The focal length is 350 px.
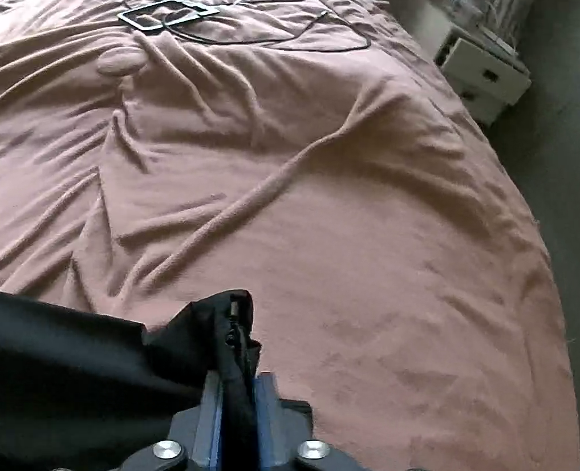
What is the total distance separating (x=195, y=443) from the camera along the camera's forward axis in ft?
0.236

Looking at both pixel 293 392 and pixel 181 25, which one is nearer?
pixel 293 392

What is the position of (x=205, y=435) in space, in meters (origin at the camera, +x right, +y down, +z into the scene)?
(-0.020, 0.048, 0.076)

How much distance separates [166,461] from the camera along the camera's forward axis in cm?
6.3

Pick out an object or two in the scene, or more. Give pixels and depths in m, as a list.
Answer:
- white nightstand (483,69): 1.054 m
- wrinkled pink blanket (243,166): 0.287 m

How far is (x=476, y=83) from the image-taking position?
42.55 inches

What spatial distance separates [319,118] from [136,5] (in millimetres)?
351

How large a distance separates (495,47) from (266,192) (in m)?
1.343

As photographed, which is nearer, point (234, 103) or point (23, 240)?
point (23, 240)

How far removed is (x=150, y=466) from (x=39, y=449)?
101 mm

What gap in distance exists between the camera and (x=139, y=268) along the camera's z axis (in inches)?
8.31

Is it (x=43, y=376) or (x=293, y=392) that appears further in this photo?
(x=293, y=392)

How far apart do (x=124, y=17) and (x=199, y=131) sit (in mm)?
245

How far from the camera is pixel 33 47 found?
0.299 m

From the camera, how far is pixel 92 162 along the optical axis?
25.4 cm

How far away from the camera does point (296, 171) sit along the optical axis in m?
0.296

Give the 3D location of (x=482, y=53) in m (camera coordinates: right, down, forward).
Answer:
(0.716, -0.679, 1.051)

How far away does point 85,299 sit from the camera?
0.192 meters
